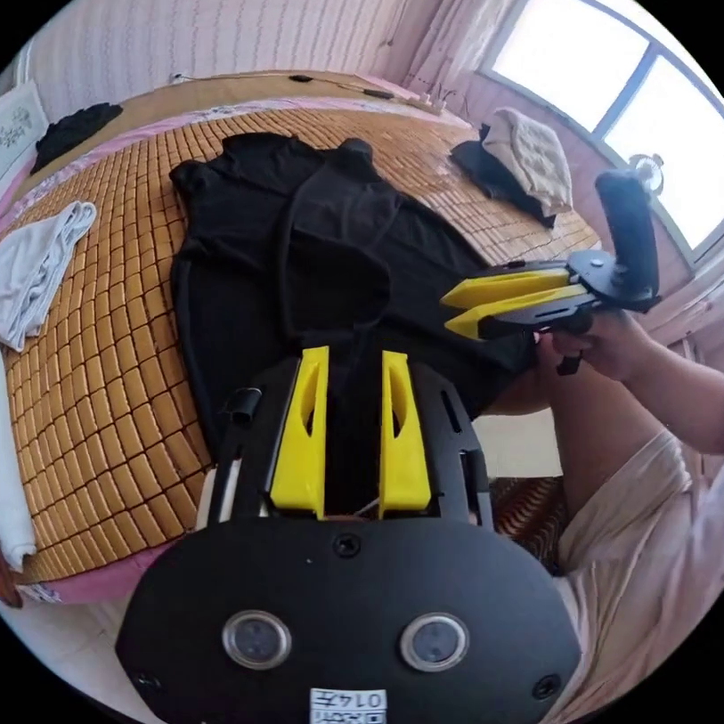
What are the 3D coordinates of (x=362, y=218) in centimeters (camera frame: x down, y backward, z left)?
(-18.1, -28.5, -0.1)

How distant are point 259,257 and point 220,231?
6.4 cm

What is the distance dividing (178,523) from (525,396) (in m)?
0.50

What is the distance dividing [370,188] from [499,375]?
328 mm

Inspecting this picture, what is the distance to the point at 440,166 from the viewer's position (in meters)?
0.46

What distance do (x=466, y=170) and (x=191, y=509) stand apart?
2.603 ft

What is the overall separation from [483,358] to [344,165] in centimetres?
37.8

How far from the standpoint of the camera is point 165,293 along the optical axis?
196 millimetres

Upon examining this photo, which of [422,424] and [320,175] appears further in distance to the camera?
[320,175]

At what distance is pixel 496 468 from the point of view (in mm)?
737

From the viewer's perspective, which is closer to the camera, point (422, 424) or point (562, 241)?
point (422, 424)

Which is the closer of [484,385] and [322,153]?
[484,385]

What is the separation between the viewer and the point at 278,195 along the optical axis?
0.908 ft

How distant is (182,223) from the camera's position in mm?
234

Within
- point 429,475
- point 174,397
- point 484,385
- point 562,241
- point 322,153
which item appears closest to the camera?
point 429,475

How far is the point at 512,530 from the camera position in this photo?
262 millimetres

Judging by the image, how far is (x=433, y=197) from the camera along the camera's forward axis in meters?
0.39

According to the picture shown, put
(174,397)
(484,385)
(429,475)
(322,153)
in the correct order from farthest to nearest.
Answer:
(322,153), (484,385), (174,397), (429,475)

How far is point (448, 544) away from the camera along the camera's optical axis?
0.05m

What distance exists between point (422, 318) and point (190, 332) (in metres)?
0.22

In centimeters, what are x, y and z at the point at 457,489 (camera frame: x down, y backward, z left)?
(3.7, -6.4, -2.7)

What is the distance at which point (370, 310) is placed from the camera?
0.770ft

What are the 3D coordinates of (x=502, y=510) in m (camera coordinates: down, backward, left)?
(0.235, -0.318, -0.220)
